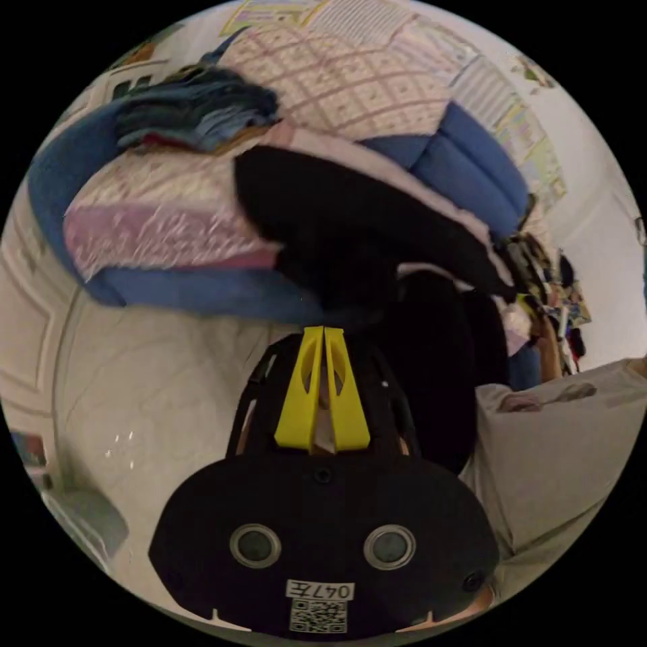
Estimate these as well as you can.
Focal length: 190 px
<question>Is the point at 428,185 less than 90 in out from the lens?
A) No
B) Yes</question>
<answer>B</answer>
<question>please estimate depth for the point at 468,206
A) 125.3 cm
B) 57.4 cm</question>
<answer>A</answer>
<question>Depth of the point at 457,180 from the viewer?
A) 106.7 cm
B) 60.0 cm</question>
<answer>A</answer>
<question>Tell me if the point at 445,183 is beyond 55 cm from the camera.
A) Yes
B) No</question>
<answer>A</answer>
